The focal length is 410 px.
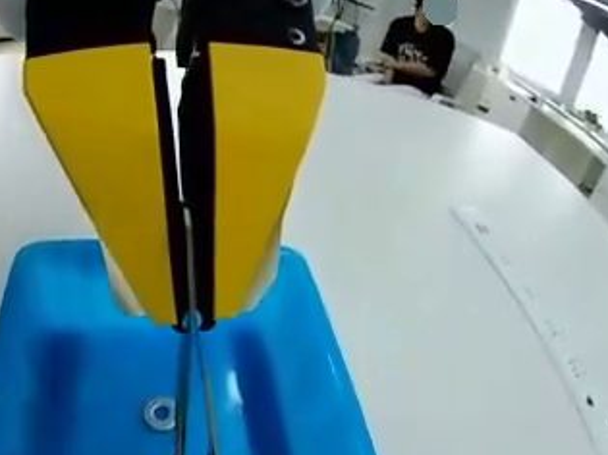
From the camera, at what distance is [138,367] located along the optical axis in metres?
0.162

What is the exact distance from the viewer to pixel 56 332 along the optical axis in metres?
0.154

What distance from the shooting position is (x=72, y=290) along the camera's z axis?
0.489ft

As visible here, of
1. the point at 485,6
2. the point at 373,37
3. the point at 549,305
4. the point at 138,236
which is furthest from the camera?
the point at 485,6

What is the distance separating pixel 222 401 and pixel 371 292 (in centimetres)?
13.0

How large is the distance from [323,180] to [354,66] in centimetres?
221.5

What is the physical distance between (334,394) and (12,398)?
0.373 feet

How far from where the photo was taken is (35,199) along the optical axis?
238mm

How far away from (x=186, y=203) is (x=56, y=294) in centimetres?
11.7

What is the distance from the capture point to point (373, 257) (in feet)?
0.961

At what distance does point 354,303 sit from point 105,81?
0.212 metres

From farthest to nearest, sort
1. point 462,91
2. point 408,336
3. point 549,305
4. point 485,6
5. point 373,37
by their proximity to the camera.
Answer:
point 485,6 > point 373,37 > point 462,91 > point 549,305 > point 408,336

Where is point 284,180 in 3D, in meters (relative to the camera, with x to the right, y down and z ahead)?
(-0.003, -0.008, 0.068)

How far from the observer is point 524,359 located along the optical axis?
0.258 meters

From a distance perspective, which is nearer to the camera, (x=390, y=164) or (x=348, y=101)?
(x=390, y=164)

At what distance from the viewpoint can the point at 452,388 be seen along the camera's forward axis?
0.215 meters

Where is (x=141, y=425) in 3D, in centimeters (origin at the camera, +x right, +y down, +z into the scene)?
(-6.3, 8.0, 14.1)

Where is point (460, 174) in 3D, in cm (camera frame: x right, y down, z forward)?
(20.6, -7.4, 50.6)

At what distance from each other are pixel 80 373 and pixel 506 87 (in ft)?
11.171

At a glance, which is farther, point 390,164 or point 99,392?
point 390,164

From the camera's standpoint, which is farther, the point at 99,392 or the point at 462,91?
the point at 462,91

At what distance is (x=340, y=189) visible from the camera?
36.1 centimetres

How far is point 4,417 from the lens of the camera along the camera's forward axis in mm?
94
